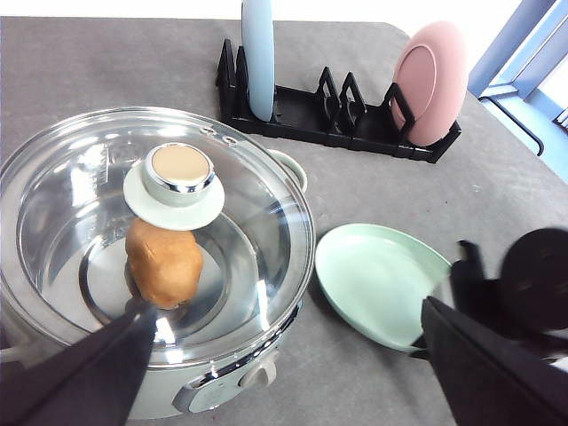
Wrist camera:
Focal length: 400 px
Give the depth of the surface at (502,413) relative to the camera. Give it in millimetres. 86 millimetres.
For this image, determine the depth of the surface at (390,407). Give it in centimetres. Maybe 43 centimetres.
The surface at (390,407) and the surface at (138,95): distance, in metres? 0.53 metres
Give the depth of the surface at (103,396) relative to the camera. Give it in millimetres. The surface at (103,396) sits about 94 millimetres away.
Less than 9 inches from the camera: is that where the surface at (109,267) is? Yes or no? No
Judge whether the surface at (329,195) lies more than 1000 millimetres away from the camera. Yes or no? No
